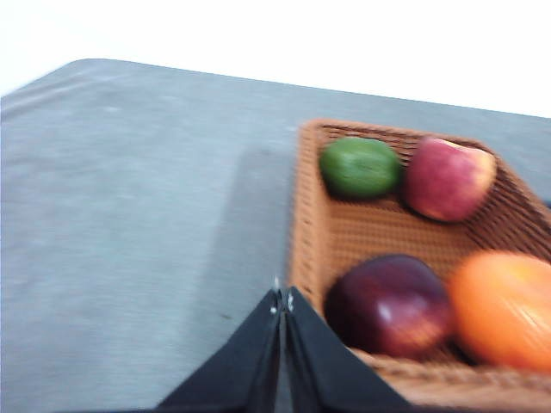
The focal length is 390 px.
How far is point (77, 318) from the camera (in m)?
0.247
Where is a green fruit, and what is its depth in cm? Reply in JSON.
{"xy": [361, 168], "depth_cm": 34.9}
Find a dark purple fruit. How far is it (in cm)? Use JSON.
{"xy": [392, 305], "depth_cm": 19.8}
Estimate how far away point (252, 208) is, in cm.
37.1
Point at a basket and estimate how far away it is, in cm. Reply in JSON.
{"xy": [362, 237], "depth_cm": 33.4}
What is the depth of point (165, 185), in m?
0.386
